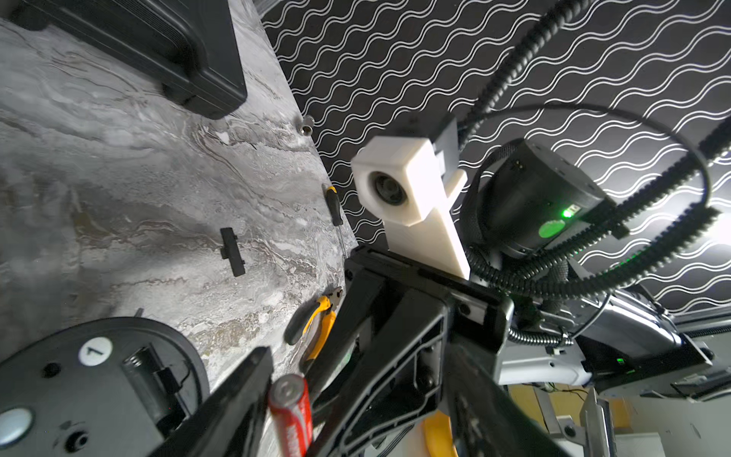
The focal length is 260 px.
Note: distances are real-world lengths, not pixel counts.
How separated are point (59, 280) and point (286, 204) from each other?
28.9 centimetres

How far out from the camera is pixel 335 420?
10.4 centimetres

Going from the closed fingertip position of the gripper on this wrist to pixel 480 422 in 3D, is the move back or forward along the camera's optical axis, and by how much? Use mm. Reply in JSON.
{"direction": "back", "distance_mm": 25}

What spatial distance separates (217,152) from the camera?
1.109 feet

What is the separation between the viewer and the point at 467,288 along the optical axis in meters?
0.14

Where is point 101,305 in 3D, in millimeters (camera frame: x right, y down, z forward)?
(-188, 61, 186)

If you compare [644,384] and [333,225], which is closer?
[644,384]

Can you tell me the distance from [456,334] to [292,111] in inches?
22.42

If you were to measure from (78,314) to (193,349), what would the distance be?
0.254ft

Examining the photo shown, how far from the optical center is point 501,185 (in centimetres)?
18.8

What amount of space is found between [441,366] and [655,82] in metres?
0.67

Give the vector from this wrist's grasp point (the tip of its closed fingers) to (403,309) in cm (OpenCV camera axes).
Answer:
(2.3, -0.4, 4.0)

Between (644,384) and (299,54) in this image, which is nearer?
(644,384)

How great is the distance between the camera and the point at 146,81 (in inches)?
10.85

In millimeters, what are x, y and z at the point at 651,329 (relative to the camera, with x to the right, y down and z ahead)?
(266, 97, 233)

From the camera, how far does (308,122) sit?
0.58m

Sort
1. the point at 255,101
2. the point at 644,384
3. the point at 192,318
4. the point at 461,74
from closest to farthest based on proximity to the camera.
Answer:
1. the point at 192,318
2. the point at 644,384
3. the point at 255,101
4. the point at 461,74

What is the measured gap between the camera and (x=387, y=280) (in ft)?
0.51

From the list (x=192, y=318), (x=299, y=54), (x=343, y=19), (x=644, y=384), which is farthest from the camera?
(x=299, y=54)

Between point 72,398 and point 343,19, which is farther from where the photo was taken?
point 343,19

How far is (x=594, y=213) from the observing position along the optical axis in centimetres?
15.8

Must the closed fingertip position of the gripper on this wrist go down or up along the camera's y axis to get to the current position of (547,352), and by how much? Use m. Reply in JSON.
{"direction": "down", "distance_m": 0.069}

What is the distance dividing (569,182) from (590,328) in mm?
166

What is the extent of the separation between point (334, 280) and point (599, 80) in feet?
2.07

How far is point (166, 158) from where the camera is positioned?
0.881 feet

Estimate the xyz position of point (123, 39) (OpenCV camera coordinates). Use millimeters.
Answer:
(-209, -146, 224)

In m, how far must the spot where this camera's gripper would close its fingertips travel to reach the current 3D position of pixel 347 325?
0.04
